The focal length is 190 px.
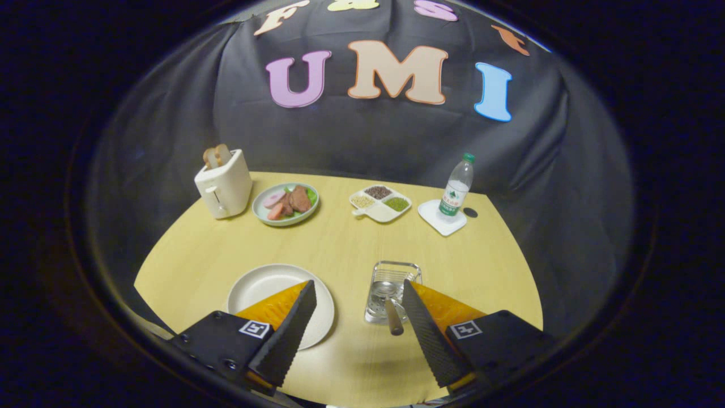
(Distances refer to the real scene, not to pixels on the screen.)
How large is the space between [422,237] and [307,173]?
582 mm

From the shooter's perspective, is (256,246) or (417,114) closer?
(256,246)

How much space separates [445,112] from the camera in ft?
1.669

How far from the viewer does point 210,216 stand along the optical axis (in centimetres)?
47.2

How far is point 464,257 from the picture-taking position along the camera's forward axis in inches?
15.99

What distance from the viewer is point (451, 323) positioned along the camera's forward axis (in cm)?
7.3

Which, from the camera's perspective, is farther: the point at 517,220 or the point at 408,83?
the point at 517,220

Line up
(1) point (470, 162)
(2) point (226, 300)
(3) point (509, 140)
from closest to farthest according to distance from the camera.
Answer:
(2) point (226, 300), (1) point (470, 162), (3) point (509, 140)

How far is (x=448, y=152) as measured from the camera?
0.608 metres

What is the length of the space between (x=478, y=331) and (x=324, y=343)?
305 millimetres

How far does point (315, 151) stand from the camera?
701 mm

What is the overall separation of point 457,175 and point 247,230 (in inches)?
22.69

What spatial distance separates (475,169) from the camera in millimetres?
623

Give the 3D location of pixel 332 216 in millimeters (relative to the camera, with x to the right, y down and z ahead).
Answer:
(-92, 17, 512)

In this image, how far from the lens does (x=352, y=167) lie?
72.9 cm

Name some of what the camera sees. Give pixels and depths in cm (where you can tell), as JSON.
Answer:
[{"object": "wire cutlery holder", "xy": [391, 289]}, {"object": "toaster", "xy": [222, 183], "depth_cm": 40.2}, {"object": "white plate", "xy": [266, 289], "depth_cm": 30.3}, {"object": "worktop", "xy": [340, 238], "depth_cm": 44.9}, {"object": "food plate", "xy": [286, 203], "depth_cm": 50.6}, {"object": "water bottle", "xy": [457, 190]}]

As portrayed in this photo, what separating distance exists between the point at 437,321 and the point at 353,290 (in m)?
0.288

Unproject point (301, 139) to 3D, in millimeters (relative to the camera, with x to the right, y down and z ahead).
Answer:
(-262, -336, 670)
